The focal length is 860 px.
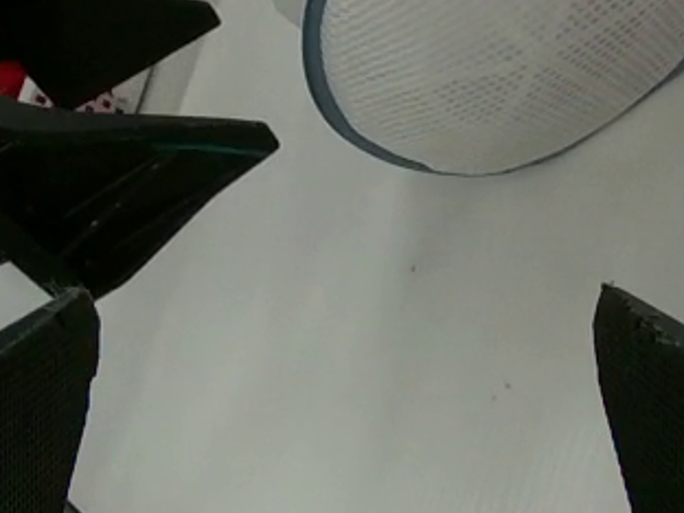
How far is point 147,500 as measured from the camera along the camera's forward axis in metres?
0.519

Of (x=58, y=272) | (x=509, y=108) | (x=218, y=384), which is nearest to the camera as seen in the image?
(x=58, y=272)

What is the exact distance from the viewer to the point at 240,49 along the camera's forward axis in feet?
1.975

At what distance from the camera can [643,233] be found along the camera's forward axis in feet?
1.087

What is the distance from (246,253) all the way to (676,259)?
27.1 cm

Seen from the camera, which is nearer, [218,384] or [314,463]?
[314,463]

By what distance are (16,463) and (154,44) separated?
0.260m

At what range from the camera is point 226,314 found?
0.516 metres

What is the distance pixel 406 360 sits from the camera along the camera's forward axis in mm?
403

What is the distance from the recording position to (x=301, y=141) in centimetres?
51.4

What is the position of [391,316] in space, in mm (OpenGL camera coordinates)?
(24, -29, -418)

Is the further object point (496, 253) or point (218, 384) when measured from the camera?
point (218, 384)

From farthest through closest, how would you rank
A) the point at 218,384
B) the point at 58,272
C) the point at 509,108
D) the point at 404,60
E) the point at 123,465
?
1. the point at 123,465
2. the point at 218,384
3. the point at 509,108
4. the point at 404,60
5. the point at 58,272

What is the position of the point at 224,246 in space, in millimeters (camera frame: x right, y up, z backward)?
(-73, 7, -540)

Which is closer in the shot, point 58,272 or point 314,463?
point 58,272

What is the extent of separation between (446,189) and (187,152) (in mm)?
176

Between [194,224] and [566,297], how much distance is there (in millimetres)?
298

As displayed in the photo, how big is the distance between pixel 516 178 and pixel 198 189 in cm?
16.5

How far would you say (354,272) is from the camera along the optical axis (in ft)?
1.463

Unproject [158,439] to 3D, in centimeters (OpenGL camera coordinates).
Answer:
(-11.0, -11.0, -52.9)

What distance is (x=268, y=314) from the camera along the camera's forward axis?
48.8 cm

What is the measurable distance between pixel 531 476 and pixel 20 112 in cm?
22.8

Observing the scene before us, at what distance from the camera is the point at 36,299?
0.720 m
